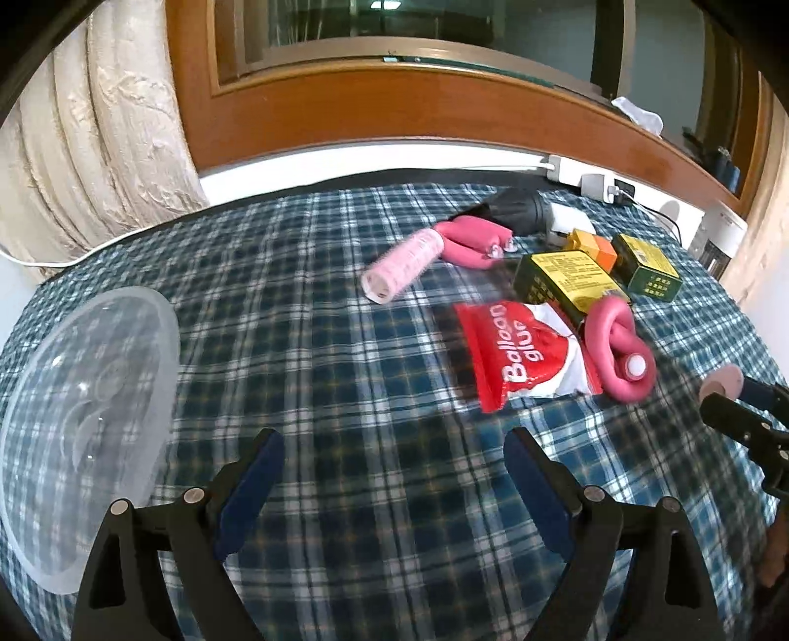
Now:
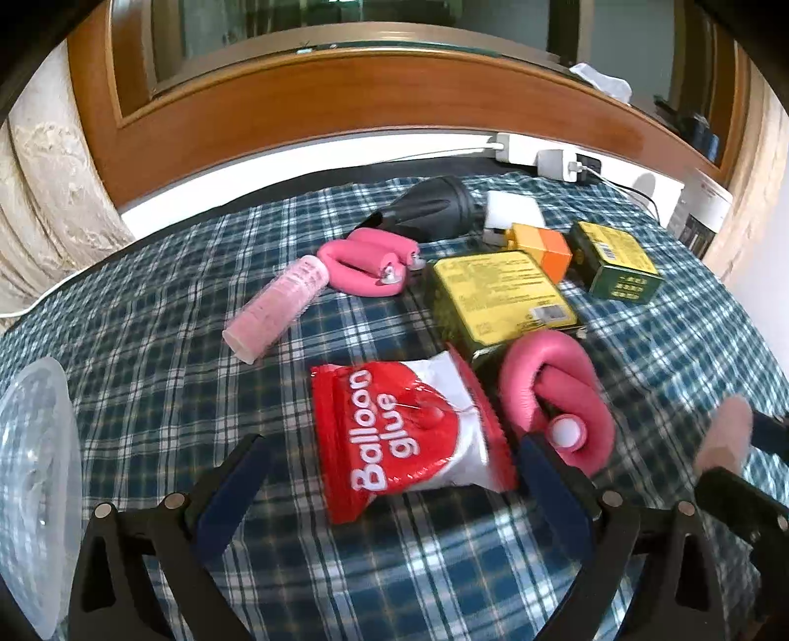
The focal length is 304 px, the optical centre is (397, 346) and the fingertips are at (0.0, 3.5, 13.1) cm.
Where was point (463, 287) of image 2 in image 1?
[557, 275]
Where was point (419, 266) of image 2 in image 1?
[511, 249]
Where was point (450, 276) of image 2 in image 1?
[546, 267]
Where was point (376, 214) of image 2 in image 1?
[472, 207]
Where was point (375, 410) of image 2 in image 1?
[511, 331]
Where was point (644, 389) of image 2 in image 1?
[670, 357]
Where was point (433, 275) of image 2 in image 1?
[531, 265]
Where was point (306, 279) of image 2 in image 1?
[429, 245]
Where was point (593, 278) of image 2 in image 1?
[631, 277]
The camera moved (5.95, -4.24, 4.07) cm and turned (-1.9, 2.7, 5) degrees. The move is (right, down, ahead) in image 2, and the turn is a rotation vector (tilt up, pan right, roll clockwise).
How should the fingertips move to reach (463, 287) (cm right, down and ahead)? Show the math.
Same point in image 1: (557, 275)
Lens distortion: too large to triangulate
Depth ≈ 14.3 cm
Right of the camera ≈ 3.2 cm
Down from the camera ≈ -2.9 cm
From the fingertips = (right, down, depth) - fingertips = (3.2, -2.9, 14.3) - (0.0, 3.5, 13.1) = (3.2, -6.4, 1.2) cm
Between the fingers? no
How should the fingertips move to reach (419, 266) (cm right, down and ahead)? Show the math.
Same point in image 1: (511, 249)
Lens distortion: too large to triangulate
Depth ≈ 18.0 cm
Right of the camera ≈ 1.3 cm
Down from the camera ≈ -4.9 cm
From the fingertips = (right, down, depth) - fingertips = (1.3, -4.9, 18.0) - (0.0, 3.5, 13.1) = (1.3, -8.4, 4.9) cm
Between the fingers? no
